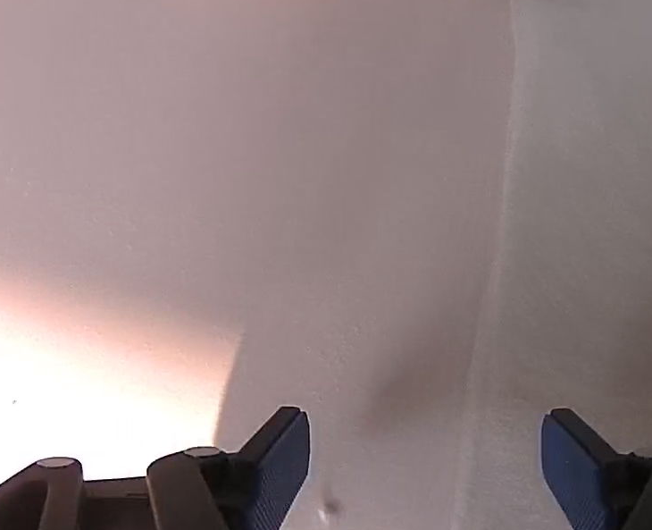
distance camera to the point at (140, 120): 25.5 cm
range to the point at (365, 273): 22.4 cm
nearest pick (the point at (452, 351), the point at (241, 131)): The point at (452, 351)
